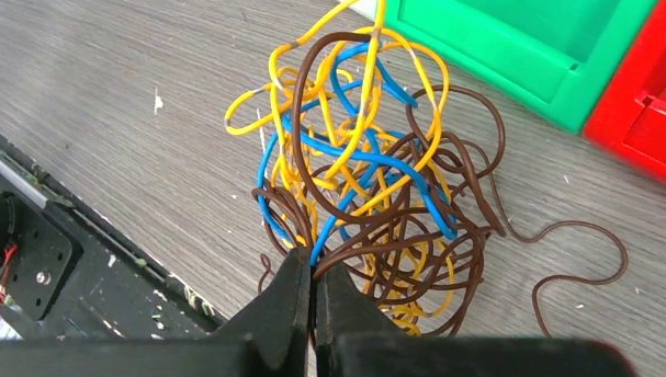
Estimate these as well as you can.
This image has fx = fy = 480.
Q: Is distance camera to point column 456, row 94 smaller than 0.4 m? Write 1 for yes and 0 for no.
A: 1
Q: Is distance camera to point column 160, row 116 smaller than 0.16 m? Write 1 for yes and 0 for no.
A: 0
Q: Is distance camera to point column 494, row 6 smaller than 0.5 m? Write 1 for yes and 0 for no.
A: 1
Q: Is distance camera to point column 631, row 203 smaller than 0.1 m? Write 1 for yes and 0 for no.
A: 0
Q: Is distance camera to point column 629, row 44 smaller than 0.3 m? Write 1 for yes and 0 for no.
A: 1
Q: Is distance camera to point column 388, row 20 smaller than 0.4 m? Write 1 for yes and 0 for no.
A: 1
